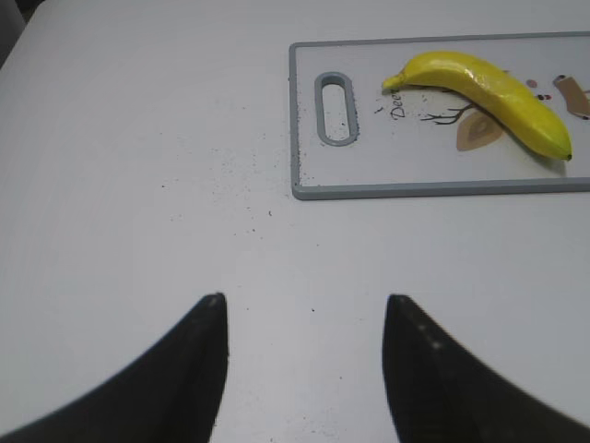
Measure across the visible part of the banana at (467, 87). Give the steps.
Physical size ≈ 16.2 cm
Edge pixels: (408, 63), (567, 130)
Size in the image = √((567 - 408)² + (130 - 63)²) = 173 px
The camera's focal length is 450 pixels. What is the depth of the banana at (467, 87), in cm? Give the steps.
Distance from the camera = focal length · physical size / size in the image = 450 · 16.2 / 173 = 42.1 cm
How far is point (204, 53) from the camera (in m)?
0.55
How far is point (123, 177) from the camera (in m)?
0.44
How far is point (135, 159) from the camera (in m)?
0.46
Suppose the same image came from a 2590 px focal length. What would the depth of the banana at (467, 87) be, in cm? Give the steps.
Distance from the camera = focal length · physical size / size in the image = 2590 · 16.2 / 173 = 242.5 cm
